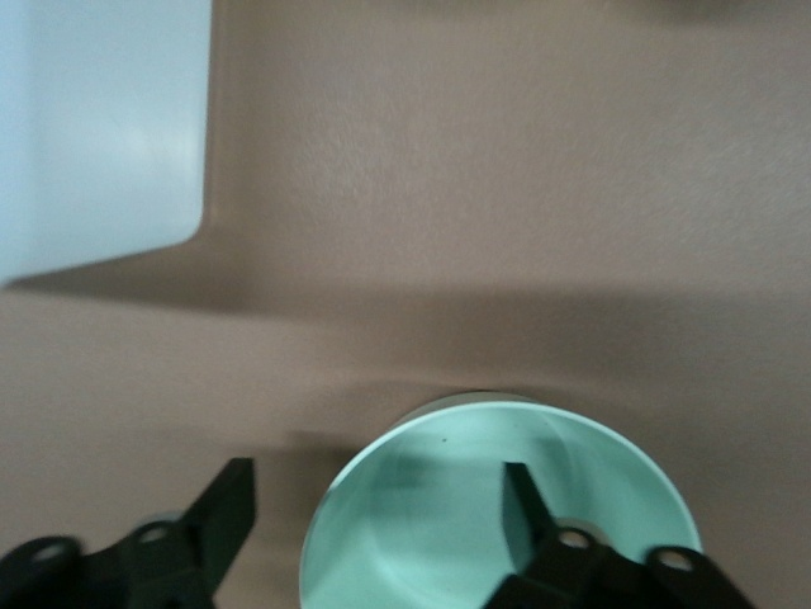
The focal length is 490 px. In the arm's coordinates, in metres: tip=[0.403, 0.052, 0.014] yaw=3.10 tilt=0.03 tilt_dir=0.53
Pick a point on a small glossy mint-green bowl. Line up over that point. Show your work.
Small glossy mint-green bowl: pixel (407, 533)
Going straight down, the gripper lands at: (383, 469)
Offset right in the image ≈ 0.008 m
Offset up in the image ≈ -0.027 m
Image right, in the arm's axes = (cos(yaw), sin(yaw)) = (cos(3.10), sin(3.10)) = (-0.999, 0.042)
Image up, in the arm's axes = (-sin(yaw), cos(yaw)) = (-0.042, -0.999)
Move = offset right * image right + offset up * image up = 0.008 * (-0.999, 0.042) + (-0.027) * (-0.042, -0.999) = (-0.007, 0.027) m
Target = tip + move = (0.403, 0.052) + (-0.007, 0.027) = (0.396, 0.079) m
Distance to move = sqrt((-0.007)^2 + 0.027^2) = 0.028 m
Lined up to begin with (within 0.02 m)? 0.028 >= 0.02, so no
